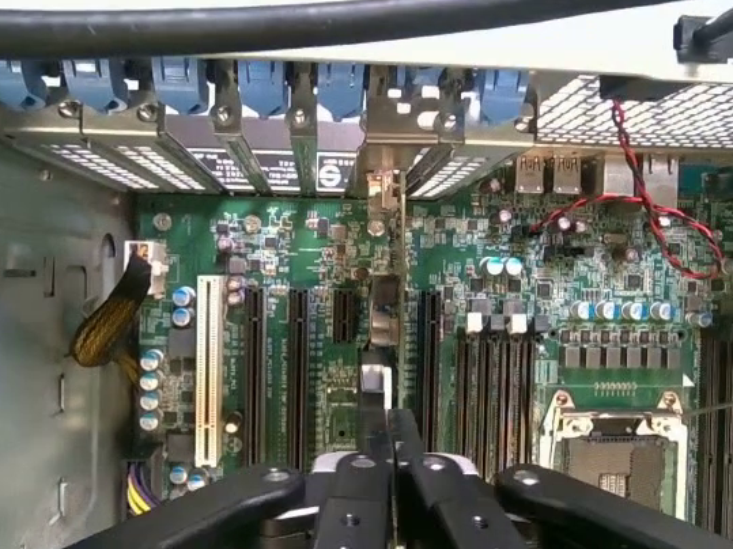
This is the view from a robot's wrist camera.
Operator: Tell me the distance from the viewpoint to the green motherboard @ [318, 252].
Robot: 25 cm
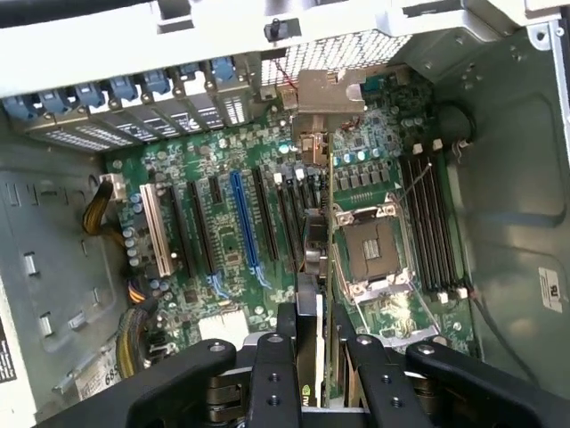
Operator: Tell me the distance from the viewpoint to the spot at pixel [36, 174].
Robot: 23 cm
